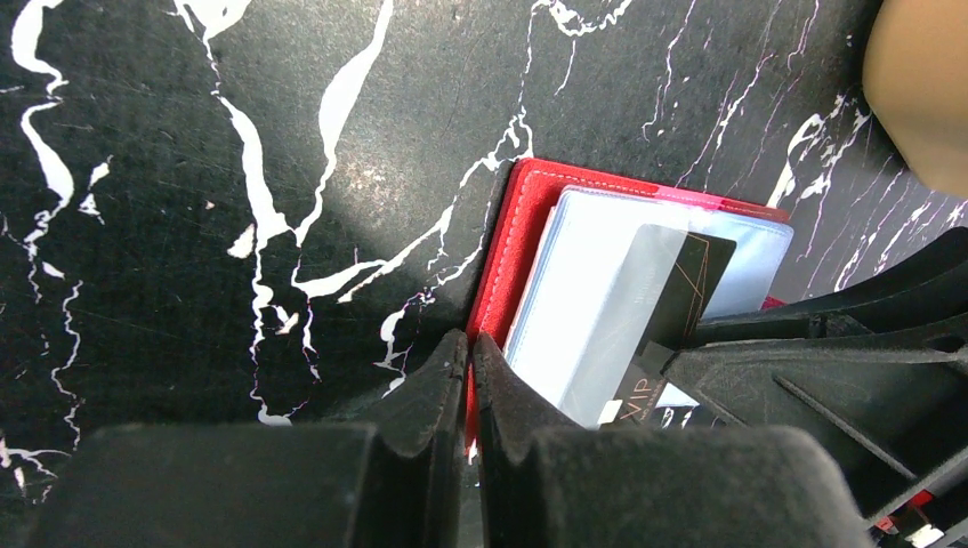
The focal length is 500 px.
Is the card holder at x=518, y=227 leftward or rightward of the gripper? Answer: right
